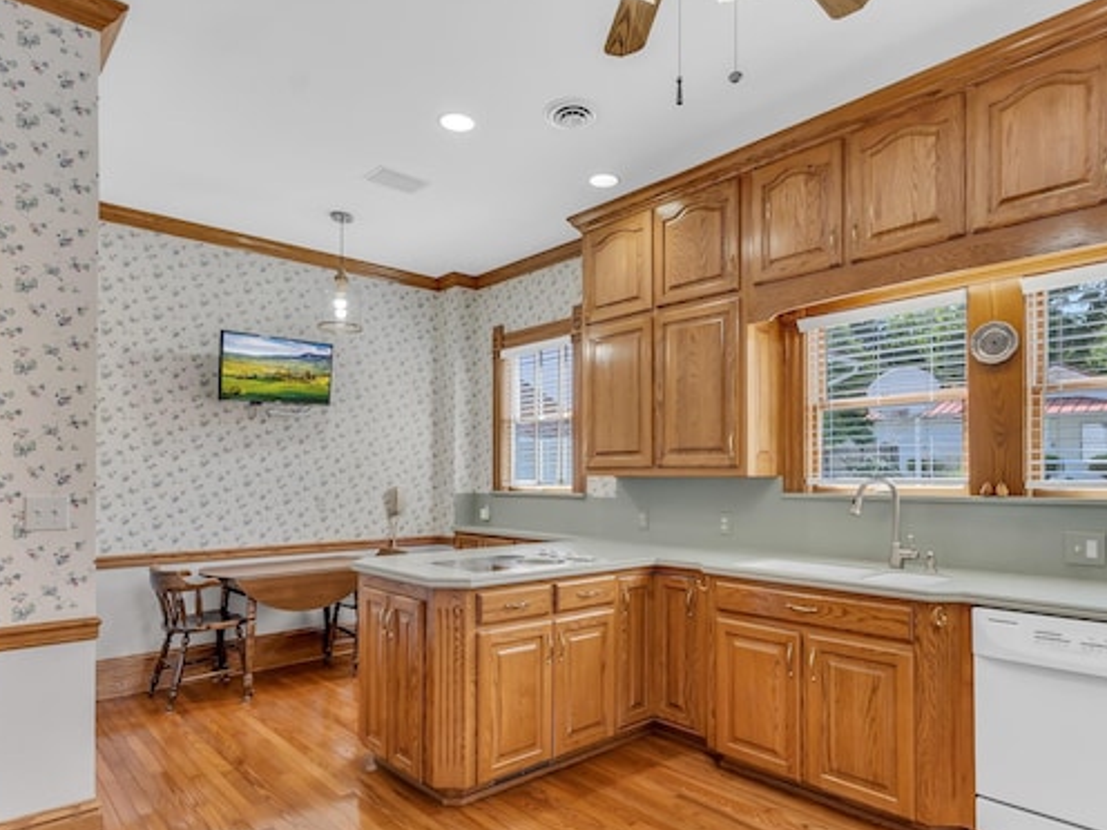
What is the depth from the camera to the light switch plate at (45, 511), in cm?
230.5
